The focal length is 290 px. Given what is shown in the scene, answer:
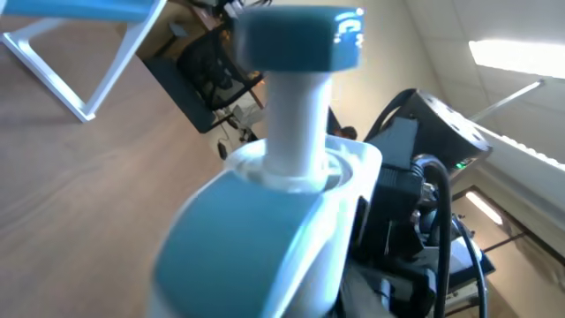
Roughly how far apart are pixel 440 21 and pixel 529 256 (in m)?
3.19

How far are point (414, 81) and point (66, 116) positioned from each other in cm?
442.3

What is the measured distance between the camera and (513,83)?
9.753 feet

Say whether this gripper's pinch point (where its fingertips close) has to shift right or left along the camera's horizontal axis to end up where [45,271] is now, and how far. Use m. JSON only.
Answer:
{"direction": "left", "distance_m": 0.285}

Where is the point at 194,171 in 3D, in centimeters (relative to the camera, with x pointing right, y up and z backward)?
(-22.6, -3.1, -78.5)

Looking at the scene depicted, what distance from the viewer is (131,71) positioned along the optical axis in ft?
2.53

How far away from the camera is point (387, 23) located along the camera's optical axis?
149.49 inches

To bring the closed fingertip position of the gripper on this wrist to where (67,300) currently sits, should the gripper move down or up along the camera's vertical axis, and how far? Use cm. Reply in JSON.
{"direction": "down", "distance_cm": 13.8}

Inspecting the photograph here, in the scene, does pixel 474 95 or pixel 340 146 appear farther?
pixel 474 95

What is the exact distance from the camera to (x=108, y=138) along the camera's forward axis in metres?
0.56

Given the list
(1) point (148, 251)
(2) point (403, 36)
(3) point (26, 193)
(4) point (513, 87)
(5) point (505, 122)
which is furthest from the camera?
(2) point (403, 36)

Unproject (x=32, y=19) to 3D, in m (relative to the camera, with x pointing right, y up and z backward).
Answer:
(-0.478, 0.274, -0.554)

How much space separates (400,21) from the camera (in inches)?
150.21

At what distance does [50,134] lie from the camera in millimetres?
455

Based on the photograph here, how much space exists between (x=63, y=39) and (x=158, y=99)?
26.4 cm

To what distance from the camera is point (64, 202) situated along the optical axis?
0.42 m

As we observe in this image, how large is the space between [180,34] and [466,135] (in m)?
2.55

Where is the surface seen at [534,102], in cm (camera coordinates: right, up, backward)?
(258.8, 58.9, -285.6)

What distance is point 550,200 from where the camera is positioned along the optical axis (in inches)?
122.78

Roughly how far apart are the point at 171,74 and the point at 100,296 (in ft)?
6.63

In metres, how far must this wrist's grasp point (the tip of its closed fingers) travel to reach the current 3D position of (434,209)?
0.13

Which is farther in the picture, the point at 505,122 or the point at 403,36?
the point at 403,36

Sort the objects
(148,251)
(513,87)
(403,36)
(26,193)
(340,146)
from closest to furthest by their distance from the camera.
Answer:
(340,146) < (26,193) < (148,251) < (513,87) < (403,36)

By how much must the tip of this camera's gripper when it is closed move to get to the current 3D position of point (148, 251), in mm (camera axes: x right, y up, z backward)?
(-227, -124, -406)

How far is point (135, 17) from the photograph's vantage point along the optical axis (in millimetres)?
419

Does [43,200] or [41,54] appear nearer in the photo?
[43,200]

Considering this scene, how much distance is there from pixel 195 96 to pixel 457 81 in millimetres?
3434
